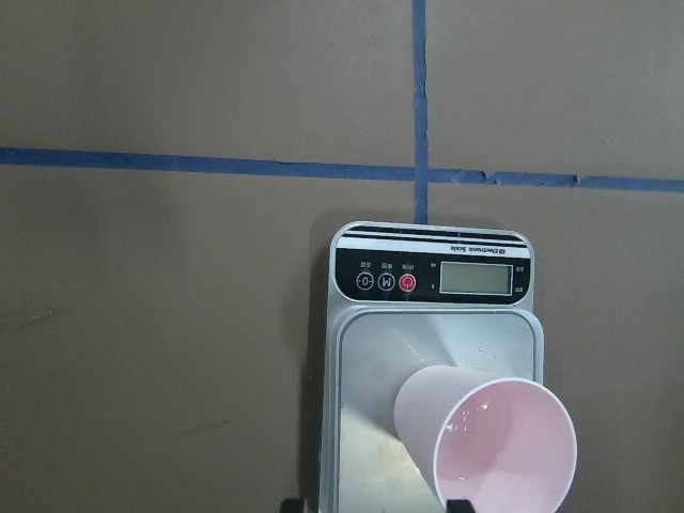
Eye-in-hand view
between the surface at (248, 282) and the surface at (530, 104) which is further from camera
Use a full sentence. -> Given the surface at (248, 282) and the surface at (530, 104), the farther one from the lens is the surface at (530, 104).
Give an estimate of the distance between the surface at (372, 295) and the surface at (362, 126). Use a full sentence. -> The actual distance between the surface at (372, 295) and the surface at (362, 126) is close to 0.116 m.
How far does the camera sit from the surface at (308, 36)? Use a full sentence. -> From the viewpoint of this photo, the surface at (308, 36) is 0.333 m away.
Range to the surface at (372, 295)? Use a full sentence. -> The camera is separated from the surface at (372, 295) by 0.324 m.
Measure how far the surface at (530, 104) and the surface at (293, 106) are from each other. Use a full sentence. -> The surface at (293, 106) lies at a distance from the surface at (530, 104) of about 0.180 m.
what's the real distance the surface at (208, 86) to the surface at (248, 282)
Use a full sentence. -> Going straight from the surface at (208, 86) to the surface at (248, 282) covers 0.128 m.
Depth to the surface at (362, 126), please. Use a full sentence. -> The surface at (362, 126) is at a depth of 0.342 m.
